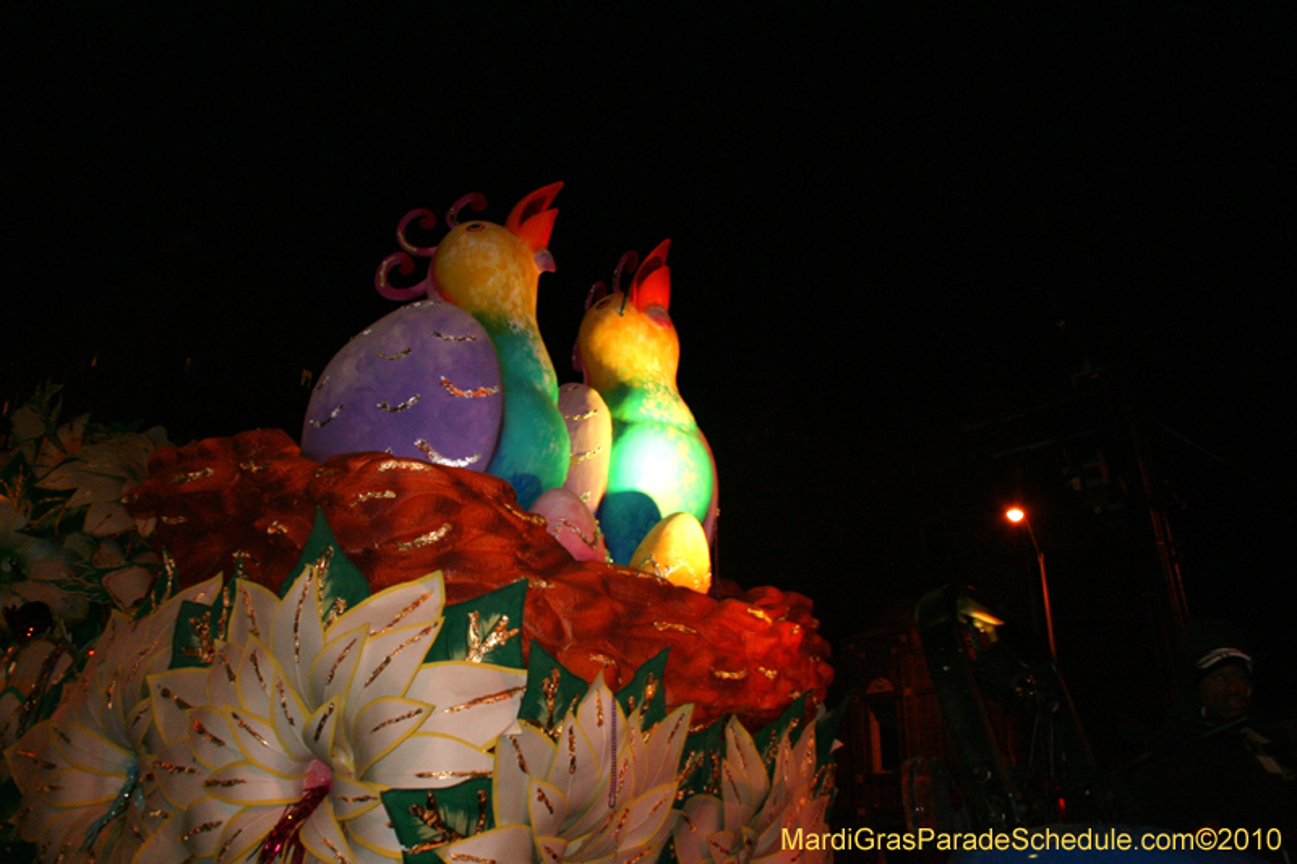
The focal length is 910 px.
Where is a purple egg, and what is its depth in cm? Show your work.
Position in the image: (410, 391)
Edges: (307, 417), (498, 370)
Size in the image = sqrt((498 - 307)^2 + (417 - 370)^2) = 197 px
Physical size: about 93.1 cm
Distance from the camera = focal length * physical size / size in the image = 910 * 93.1 / 197 = 430.1 cm
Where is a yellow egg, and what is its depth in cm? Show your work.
Position in the image: (676, 553)
Edges: (649, 532), (710, 577)
Size in the image = sqrt((710 - 649)^2 + (577 - 532)^2) = 76 px
Physical size: about 40.8 cm
Distance from the camera = focal length * physical size / size in the image = 910 * 40.8 / 76 = 488.5 cm
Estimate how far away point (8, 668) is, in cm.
405.3
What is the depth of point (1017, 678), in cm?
435.3
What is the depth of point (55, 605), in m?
4.133
